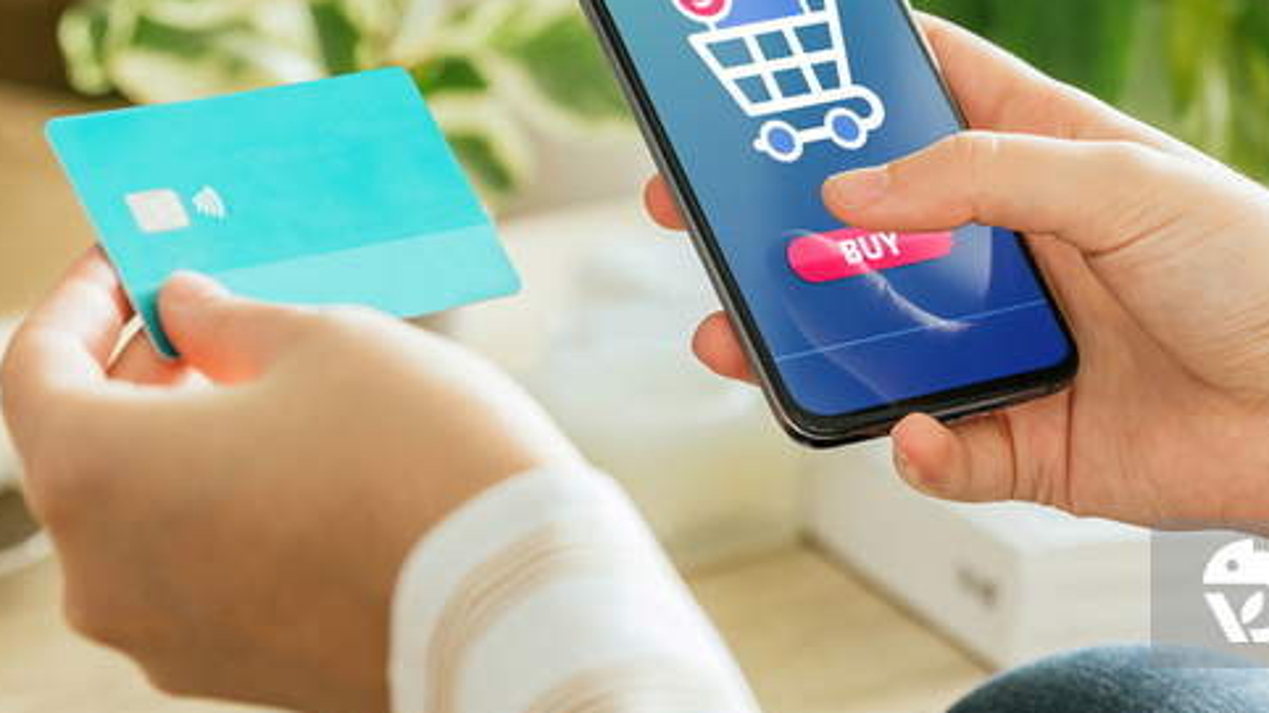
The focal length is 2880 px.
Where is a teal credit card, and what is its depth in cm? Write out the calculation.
Position in the image: (288, 196)
Edges: (67, 169), (488, 222)
Apparent size = √((488 − 67)² + (222 − 169)²) = 424 px
Real size ≈ 9.0 cm
Depth = focal length × real size / apparent size = 2880 × 9.0 / 424 = 61.1 cm
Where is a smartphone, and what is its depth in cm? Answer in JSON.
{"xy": [777, 85], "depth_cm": 66.3}
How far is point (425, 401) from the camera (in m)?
0.508
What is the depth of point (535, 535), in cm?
48.3
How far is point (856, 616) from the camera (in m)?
0.853
